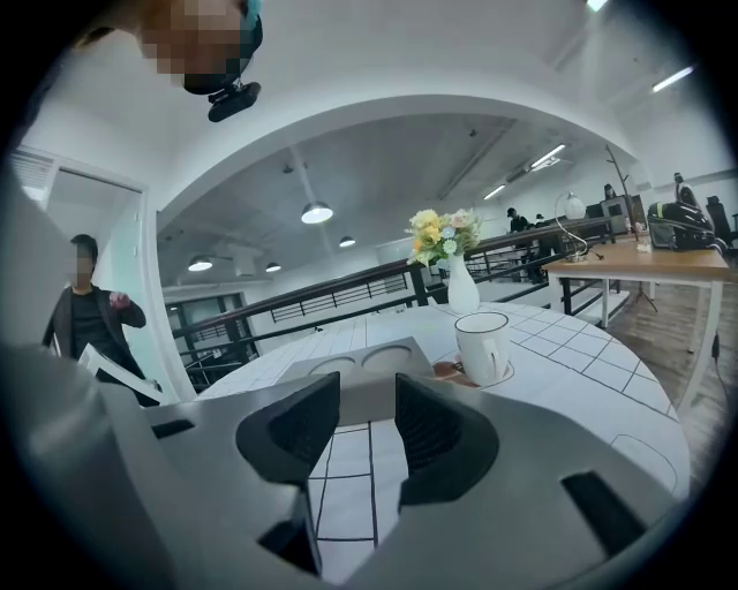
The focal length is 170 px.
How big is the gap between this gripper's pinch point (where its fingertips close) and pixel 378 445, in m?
0.141

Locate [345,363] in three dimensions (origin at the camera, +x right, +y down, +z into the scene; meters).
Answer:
(-0.039, 0.119, 0.275)

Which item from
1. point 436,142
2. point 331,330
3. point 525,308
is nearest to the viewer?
point 525,308

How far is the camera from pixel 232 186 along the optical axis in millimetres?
2344

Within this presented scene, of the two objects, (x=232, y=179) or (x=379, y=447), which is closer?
(x=379, y=447)

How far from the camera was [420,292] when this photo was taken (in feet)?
3.262

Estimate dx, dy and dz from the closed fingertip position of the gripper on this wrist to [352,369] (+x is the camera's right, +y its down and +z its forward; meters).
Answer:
(-0.018, 0.062, 0.139)

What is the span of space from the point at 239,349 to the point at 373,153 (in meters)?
3.746

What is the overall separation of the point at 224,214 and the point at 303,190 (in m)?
1.848

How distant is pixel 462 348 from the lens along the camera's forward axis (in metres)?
0.224

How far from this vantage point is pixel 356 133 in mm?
2275

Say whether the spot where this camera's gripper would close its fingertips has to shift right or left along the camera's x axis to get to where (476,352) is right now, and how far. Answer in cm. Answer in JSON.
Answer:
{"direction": "right", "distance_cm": 14.9}

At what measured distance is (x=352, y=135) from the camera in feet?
7.565

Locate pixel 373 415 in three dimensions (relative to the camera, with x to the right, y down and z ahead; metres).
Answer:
(0.005, 0.167, 0.206)

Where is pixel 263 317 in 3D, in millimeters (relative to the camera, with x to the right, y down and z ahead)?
(-3999, 970, 5991)

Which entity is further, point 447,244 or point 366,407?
point 447,244

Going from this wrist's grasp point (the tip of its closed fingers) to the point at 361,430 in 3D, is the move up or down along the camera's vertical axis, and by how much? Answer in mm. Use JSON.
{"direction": "down", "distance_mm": 132}

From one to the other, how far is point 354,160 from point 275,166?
1.509 m

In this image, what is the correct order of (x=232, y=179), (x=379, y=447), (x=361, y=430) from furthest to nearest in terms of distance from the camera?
(x=232, y=179) > (x=361, y=430) > (x=379, y=447)

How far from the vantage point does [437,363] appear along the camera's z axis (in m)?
0.311

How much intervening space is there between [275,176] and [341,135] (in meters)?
1.399

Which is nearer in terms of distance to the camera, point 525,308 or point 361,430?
point 361,430

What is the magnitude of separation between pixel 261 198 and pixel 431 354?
13.581 feet

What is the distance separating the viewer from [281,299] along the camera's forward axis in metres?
1.019

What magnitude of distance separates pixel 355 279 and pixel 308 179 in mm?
3297

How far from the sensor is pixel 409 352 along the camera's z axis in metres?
0.258

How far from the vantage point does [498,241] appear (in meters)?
0.928
